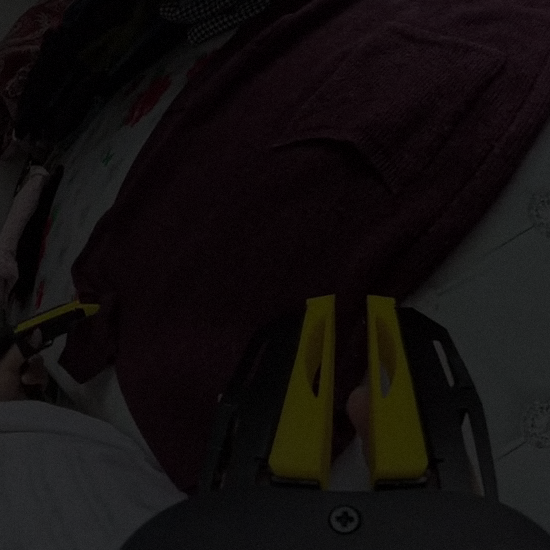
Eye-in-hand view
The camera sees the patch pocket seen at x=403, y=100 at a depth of 15 centimetres.
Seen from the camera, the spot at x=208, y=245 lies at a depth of 22 centimetres.
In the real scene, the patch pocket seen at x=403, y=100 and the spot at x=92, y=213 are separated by 47 centimetres, point to point.
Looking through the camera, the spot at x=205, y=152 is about 25 centimetres away.
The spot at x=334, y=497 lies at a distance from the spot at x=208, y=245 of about 20 centimetres.
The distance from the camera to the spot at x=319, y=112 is 19 centimetres.
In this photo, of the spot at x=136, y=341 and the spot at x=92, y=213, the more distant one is the spot at x=92, y=213.
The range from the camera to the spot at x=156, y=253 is 26 centimetres.
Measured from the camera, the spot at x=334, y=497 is 4 centimetres away.
